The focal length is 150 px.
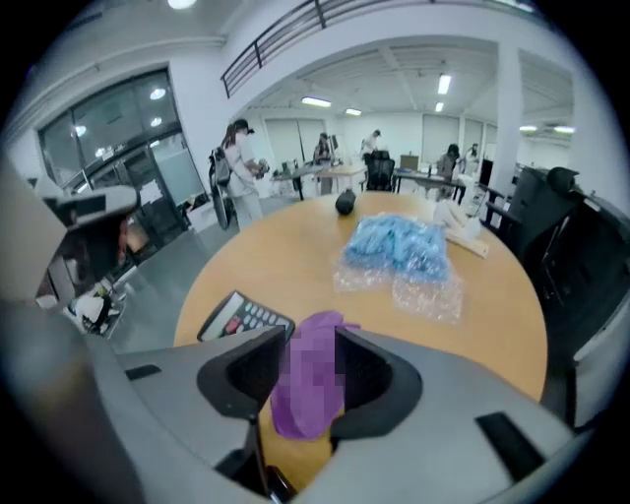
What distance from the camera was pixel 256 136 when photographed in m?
3.583

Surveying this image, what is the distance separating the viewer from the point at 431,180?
1.463m

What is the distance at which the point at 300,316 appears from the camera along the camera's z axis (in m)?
0.259

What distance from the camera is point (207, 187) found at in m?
3.194

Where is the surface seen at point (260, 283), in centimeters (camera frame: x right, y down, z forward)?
(-12.3, 7.0, 34.7)

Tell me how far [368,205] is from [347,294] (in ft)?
1.423

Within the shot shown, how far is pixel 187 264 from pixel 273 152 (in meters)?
4.226

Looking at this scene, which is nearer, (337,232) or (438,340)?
(438,340)

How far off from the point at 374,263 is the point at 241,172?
154.0 cm

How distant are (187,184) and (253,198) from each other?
10.011ft

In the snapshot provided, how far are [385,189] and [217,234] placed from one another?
3.324 meters

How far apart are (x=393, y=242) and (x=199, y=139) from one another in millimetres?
4601

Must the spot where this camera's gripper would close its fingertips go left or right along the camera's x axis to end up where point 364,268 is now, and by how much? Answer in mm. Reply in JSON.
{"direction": "right", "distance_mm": 119}

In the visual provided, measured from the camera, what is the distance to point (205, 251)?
2209mm

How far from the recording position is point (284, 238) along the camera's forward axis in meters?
0.486

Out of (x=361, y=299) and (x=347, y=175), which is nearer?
(x=361, y=299)

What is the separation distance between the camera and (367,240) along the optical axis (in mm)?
313

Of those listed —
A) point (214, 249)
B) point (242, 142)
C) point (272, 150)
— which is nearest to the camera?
point (242, 142)

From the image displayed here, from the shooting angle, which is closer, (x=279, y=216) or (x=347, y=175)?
(x=279, y=216)

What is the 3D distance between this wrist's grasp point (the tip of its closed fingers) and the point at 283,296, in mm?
205

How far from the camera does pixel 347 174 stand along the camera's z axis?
254.7 centimetres

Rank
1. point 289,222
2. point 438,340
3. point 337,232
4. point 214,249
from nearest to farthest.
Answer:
point 438,340
point 337,232
point 289,222
point 214,249

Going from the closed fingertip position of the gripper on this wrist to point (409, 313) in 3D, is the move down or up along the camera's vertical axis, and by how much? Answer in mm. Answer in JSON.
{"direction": "down", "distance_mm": 48}

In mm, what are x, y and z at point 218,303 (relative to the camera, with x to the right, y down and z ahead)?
(-227, 121, 319)

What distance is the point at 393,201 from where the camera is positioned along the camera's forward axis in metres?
0.560

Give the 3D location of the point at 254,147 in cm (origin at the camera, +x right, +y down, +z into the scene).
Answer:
(-168.3, -320.3, 369.6)

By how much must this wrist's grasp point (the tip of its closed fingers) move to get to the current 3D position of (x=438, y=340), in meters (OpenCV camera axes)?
(0.206, 0.081, 0.062)
